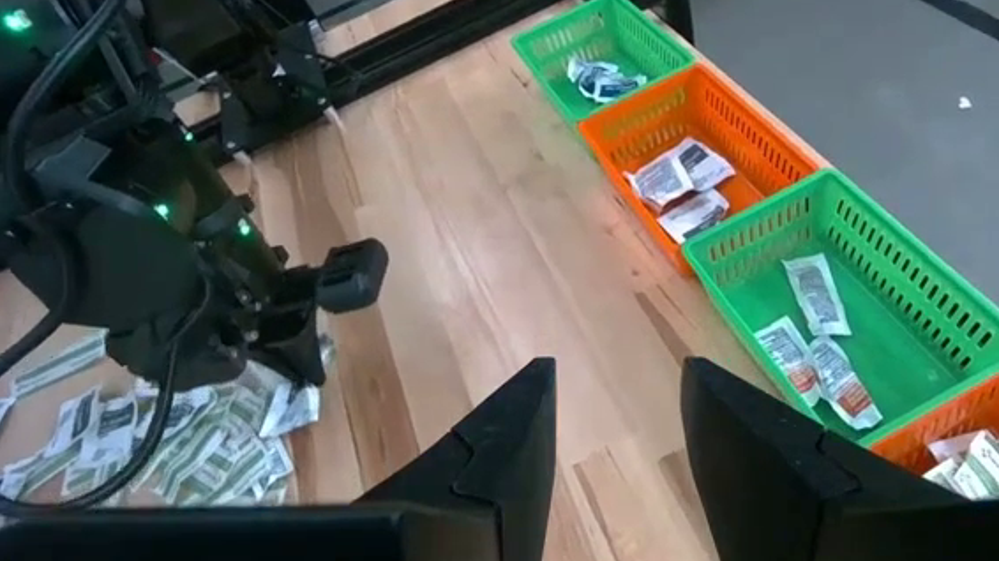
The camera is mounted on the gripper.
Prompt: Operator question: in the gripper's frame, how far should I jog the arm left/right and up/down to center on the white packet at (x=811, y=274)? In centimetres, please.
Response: Aligning the claw with the white packet at (x=811, y=274) in the gripper frame takes 14.6 cm to the right and 7.3 cm down.

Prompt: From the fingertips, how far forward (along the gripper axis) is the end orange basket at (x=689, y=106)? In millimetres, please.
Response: I'd say 393 mm.

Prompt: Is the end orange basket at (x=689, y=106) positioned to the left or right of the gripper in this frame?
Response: Right, as far as I can tell.

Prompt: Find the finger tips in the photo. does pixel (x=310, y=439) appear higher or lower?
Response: In the photo, pixel (x=310, y=439) appears lower than the finger tips.

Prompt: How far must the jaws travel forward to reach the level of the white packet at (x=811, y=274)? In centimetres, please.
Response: That'd be 25.9 cm.

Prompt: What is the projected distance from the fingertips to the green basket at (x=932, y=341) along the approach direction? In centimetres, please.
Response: Approx. 19.9 cm.

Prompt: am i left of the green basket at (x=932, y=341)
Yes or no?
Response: Yes.

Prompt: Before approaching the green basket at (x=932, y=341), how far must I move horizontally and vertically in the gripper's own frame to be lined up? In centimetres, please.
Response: You'd move 19.7 cm to the right and 9.2 cm down.

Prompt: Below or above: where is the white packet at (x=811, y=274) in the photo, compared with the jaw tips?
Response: The white packet at (x=811, y=274) appears above the jaw tips in the photo.

